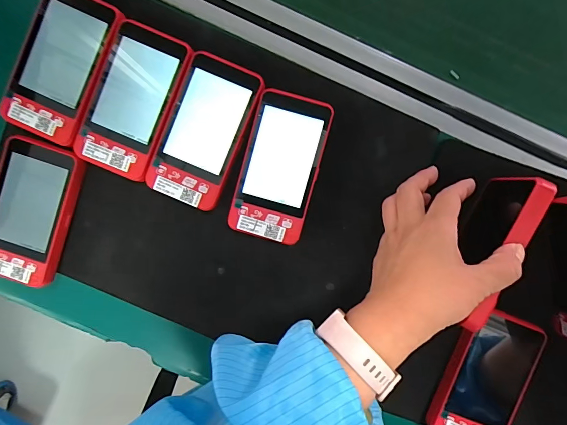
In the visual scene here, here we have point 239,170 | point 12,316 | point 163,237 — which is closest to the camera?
point 239,170

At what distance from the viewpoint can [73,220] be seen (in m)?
0.308

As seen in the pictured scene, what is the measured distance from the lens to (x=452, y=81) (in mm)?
309

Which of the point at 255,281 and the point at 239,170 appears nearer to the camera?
the point at 239,170

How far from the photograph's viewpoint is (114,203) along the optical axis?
0.999 feet

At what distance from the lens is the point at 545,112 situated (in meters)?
0.312

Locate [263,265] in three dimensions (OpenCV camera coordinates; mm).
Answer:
(-18, 48, 317)

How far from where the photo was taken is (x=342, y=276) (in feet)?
1.026

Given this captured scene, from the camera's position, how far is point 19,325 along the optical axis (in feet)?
3.515

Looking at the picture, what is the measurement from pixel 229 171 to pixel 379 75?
15.7 centimetres

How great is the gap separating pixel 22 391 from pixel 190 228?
1155mm

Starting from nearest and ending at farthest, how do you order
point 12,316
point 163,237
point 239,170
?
point 239,170, point 163,237, point 12,316

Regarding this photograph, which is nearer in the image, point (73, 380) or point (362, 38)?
point (362, 38)

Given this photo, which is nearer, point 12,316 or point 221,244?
point 221,244

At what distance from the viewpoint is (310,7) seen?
1.008ft

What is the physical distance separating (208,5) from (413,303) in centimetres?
29.2

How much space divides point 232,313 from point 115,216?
0.439ft

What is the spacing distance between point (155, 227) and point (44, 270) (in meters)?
0.097

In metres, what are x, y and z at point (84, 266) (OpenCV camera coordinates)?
(-0.180, 0.049, 0.318)

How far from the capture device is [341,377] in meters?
0.189

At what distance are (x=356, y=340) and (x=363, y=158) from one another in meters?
0.156

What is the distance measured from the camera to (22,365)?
1074 mm

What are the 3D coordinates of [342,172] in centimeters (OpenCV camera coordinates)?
(5.1, -3.5, 30.4)
